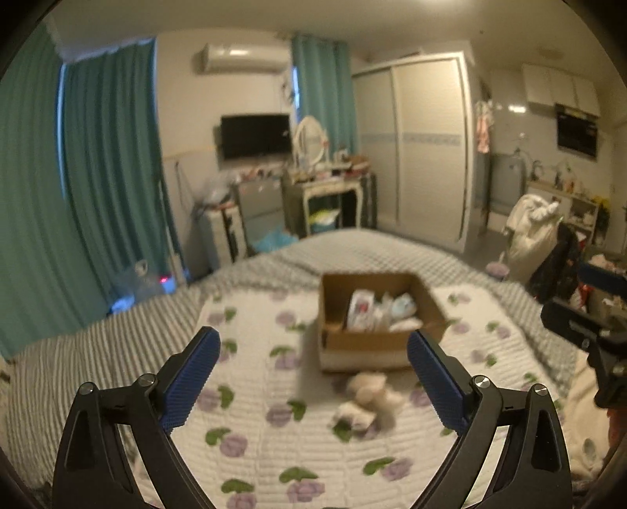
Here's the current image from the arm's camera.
Between the spot at (163, 137) and the spot at (354, 80), the one closer to the camera is the spot at (163, 137).
distance from the spot at (163, 137) to the spot at (289, 315) is roughly 200 cm
Between the spot at (354, 80) and the spot at (479, 265), the distance is 260 cm.
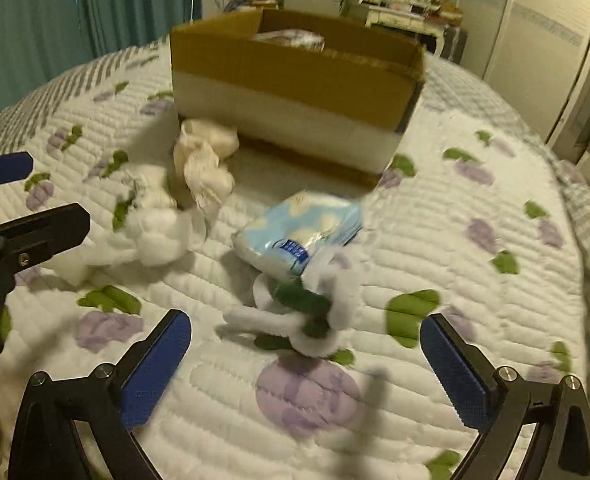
Between the spot at (122, 299) and the spot at (279, 393), the one closer to the camera is the spot at (279, 393).
distance from the spot at (254, 68) to the spot at (279, 393) is roughly 21 cm
Between the spot at (154, 224) and the spot at (246, 236), the distance is 6 cm.
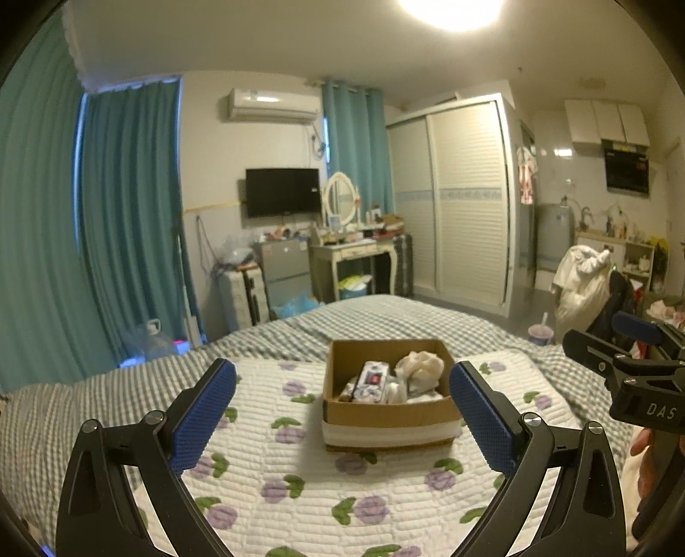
Between the spot at (424, 157) and the spot at (517, 261), the one closer to the camera is the spot at (517, 261).
distance from the spot at (394, 226) to the spot at (517, 261) is roughly 129 cm
Between the spot at (347, 74) and the spot at (514, 157), the distance is 188 cm.
